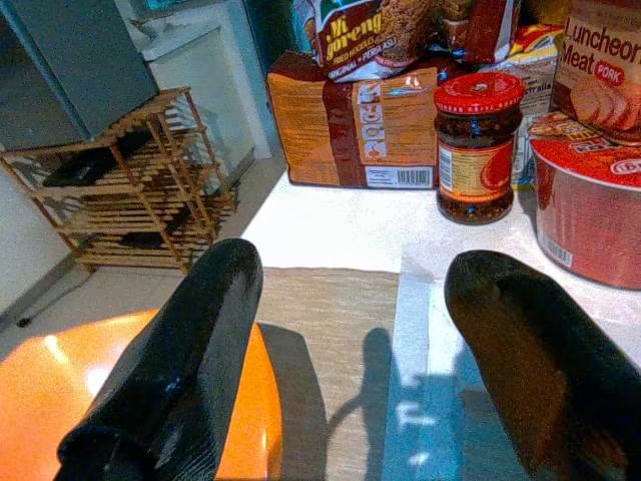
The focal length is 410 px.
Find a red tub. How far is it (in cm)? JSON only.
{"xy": [591, 204], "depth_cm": 22.5}
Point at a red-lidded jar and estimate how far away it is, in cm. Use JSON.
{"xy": [478, 146], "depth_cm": 28.3}
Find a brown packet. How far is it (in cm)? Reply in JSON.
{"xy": [351, 126], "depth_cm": 35.7}
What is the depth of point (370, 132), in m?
0.354
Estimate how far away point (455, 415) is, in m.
0.213
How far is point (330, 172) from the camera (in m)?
0.405
